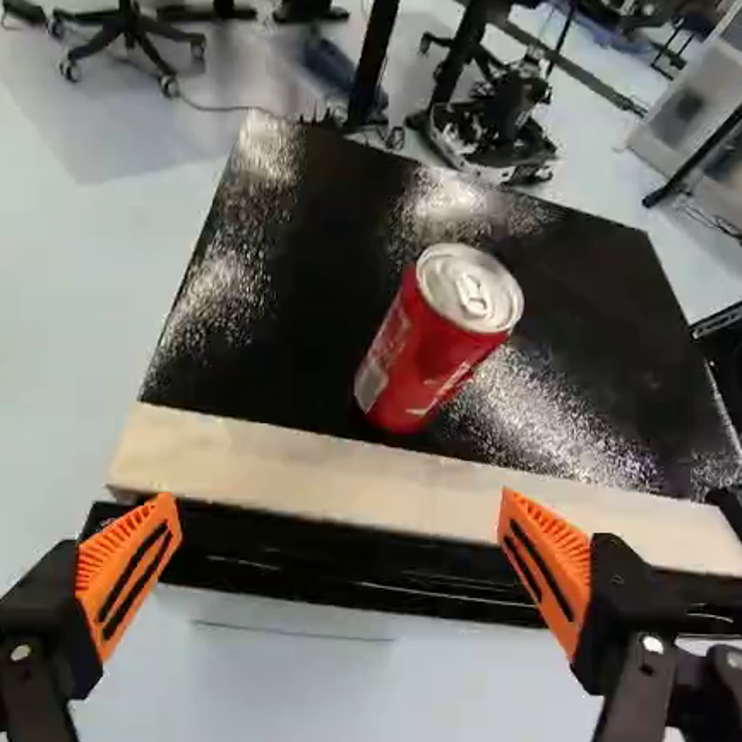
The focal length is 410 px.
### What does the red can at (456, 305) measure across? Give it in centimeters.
5.2 cm

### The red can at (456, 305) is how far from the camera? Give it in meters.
0.184 m

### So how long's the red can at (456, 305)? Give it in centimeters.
11.1 cm

